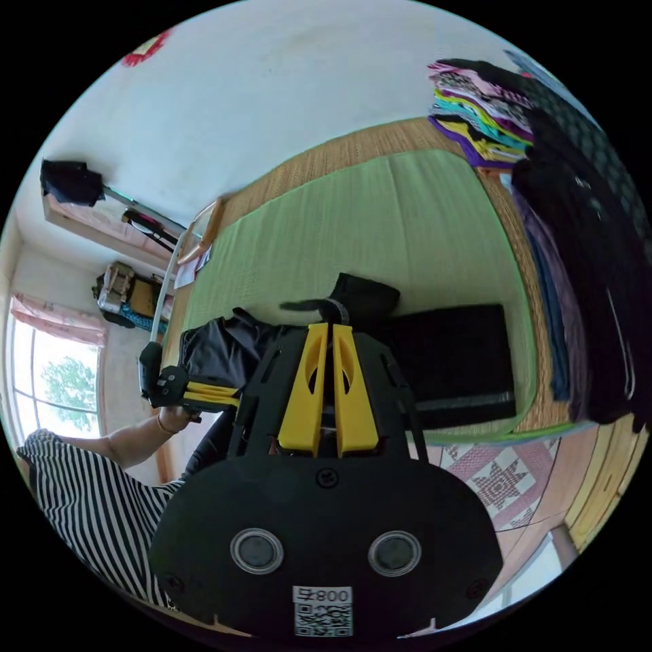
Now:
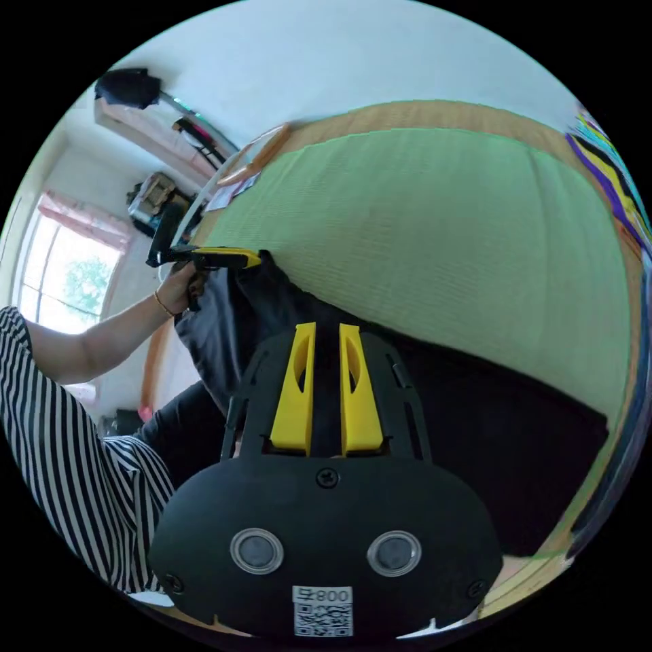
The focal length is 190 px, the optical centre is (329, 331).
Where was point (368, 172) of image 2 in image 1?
[289, 231]
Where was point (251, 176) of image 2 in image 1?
[205, 252]
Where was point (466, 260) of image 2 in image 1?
[355, 266]
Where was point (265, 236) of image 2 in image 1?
[234, 297]
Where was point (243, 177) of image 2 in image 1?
[199, 254]
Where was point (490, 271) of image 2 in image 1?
[370, 265]
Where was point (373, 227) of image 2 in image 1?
[301, 268]
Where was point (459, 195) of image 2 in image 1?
[345, 227]
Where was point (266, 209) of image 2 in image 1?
[228, 276]
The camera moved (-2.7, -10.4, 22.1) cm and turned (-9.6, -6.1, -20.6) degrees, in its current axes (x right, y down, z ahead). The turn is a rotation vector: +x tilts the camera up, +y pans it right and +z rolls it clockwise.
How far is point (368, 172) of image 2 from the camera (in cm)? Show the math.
In image 1: (289, 231)
Lens distortion: too large to triangulate
Estimated depth ≈ 41.3 cm
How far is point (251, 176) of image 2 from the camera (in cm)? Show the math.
In image 1: (205, 252)
Lens distortion: too large to triangulate
Estimated depth ≈ 80.3 cm
